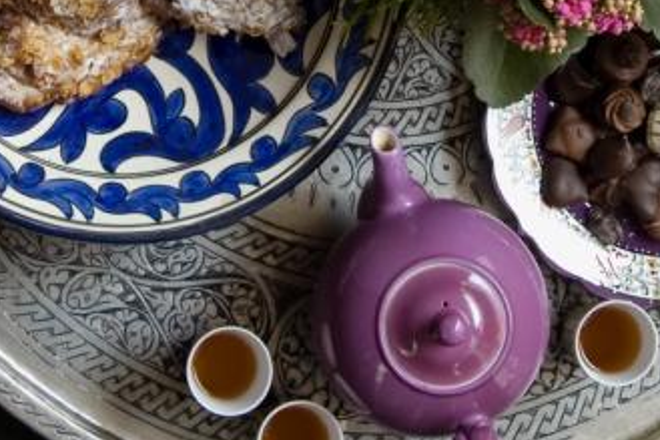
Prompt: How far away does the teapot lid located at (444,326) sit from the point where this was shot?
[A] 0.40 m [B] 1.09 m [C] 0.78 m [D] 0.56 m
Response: B

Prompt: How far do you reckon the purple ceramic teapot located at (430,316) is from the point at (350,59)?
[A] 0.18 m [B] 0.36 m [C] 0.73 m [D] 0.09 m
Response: A

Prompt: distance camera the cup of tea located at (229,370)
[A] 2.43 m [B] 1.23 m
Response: B

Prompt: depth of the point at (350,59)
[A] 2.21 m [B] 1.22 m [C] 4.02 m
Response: B

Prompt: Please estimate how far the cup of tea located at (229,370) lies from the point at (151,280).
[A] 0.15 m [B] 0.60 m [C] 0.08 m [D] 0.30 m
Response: C

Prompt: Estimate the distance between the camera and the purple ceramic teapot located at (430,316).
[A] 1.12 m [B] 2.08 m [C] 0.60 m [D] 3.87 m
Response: A

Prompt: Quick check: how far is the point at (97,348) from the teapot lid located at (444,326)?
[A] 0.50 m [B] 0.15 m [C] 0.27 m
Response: C

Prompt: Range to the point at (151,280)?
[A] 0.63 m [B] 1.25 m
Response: B

